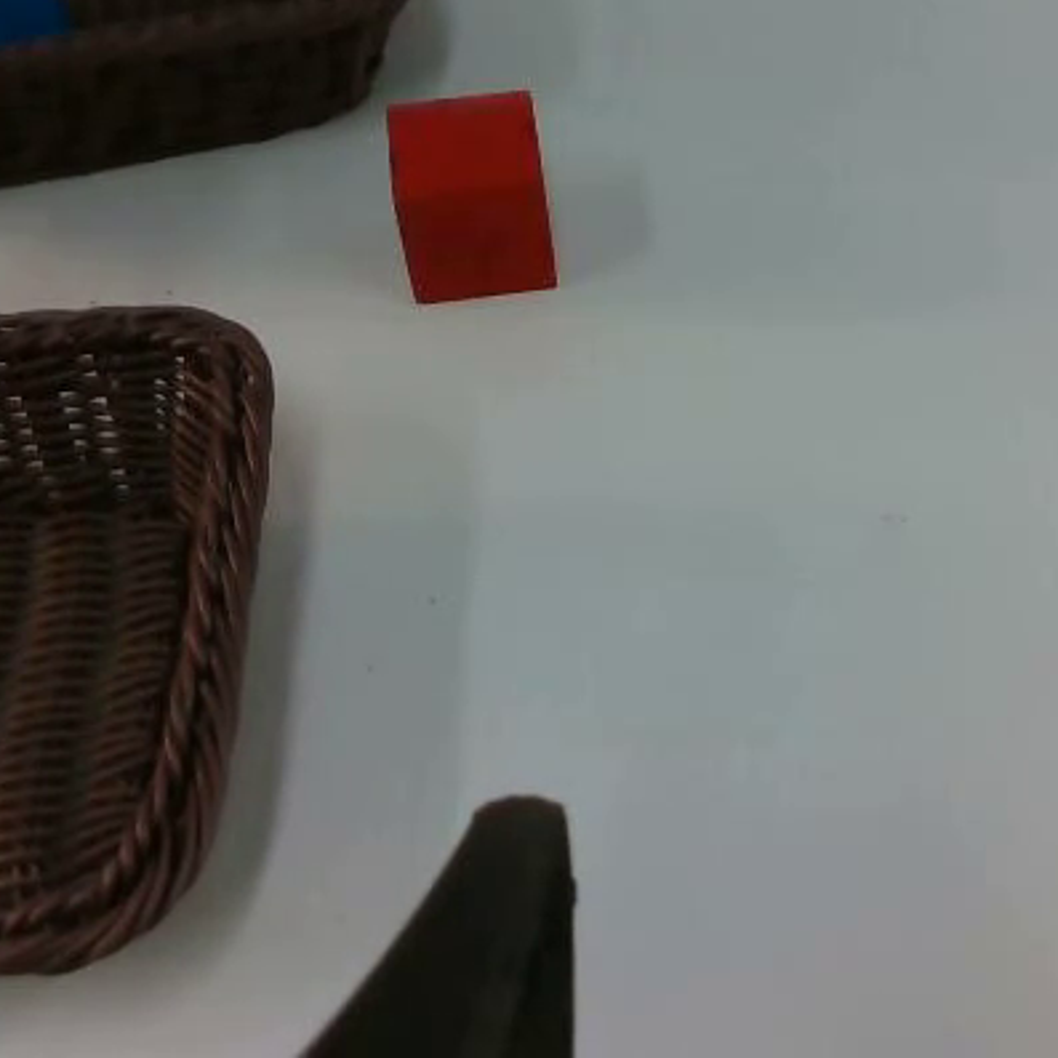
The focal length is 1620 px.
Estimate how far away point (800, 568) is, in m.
0.48
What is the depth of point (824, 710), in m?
0.45
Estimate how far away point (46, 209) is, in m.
0.60
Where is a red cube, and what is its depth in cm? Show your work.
Position in the image: (465, 153)
Edges: (458, 100), (482, 293)
Span in the image = √((482 - 458)² + (293 - 100)²) = 194 px
Real span ≈ 6.5 cm
Distance from the camera = focal length × real span / span in the image = 1620 × 6.5 / 194 = 54.3 cm
